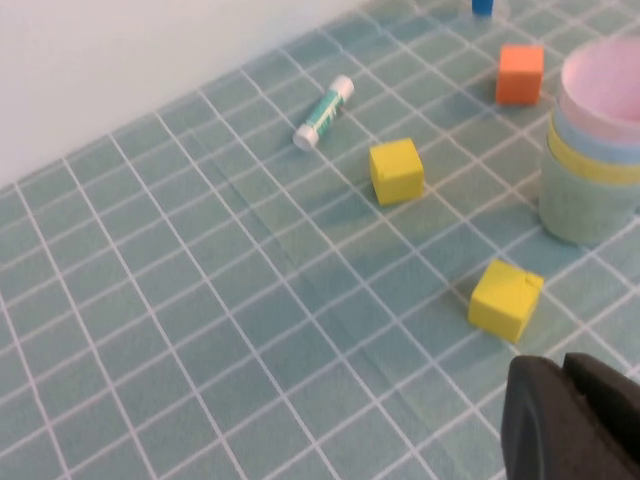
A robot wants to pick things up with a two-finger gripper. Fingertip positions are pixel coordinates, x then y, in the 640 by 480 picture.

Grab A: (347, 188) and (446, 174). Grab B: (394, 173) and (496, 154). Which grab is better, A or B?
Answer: A

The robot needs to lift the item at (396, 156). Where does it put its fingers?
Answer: [[361, 190], [431, 173]]

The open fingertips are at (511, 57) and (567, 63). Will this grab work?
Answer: No

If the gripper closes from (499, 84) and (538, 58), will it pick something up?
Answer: No

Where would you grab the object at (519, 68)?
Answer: [[484, 80], [551, 83]]

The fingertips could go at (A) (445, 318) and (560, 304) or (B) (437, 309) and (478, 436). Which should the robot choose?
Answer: A

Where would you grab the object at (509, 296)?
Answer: [[463, 291], [544, 327]]

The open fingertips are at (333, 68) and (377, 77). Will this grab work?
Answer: No

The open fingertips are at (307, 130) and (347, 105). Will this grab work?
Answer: No

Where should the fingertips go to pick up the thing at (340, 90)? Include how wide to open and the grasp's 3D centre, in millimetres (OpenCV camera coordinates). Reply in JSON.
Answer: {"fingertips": [[310, 111], [346, 122]], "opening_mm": 38, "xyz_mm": [6, -118, 552]}

